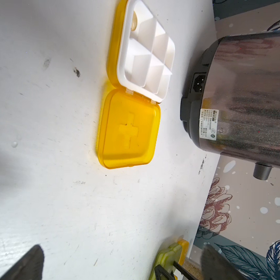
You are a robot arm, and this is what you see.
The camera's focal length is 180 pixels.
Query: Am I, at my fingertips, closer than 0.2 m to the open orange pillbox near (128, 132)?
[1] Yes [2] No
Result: 1
